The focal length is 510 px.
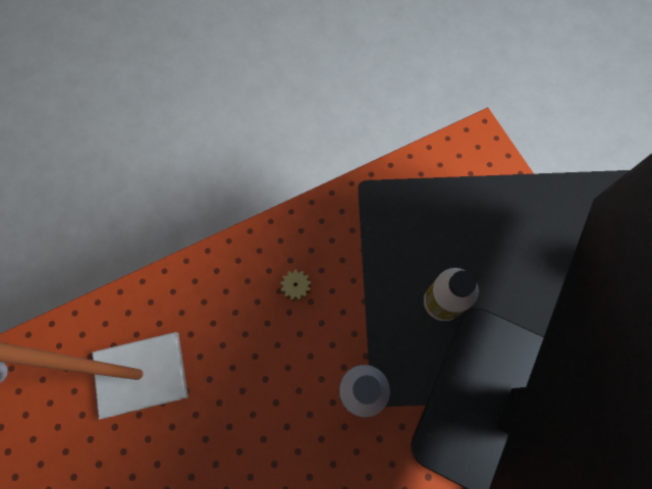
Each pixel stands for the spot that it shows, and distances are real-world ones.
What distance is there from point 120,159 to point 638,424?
5.043 ft

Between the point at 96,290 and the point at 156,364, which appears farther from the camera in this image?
the point at 96,290

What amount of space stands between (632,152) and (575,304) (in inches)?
49.45

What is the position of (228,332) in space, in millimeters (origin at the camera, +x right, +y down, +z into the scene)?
(-133, 121, 697)

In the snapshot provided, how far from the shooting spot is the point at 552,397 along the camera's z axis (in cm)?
49.5

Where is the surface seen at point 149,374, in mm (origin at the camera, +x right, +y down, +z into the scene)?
(-232, 170, 667)

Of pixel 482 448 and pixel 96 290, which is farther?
pixel 96 290

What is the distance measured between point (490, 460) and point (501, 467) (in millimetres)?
100

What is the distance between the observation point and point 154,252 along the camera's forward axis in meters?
1.48

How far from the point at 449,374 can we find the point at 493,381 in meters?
0.06

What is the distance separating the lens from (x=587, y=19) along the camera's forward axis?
5.596ft

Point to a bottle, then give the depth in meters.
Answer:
[451, 294], 0.609 meters

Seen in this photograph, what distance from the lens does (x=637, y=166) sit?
0.56 meters

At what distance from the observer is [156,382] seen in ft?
2.18

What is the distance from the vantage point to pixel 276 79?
64.90 inches

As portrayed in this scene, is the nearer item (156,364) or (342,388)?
(342,388)

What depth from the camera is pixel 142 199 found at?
5.010 ft

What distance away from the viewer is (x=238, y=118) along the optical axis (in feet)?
5.27

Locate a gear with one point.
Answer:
[293,289]
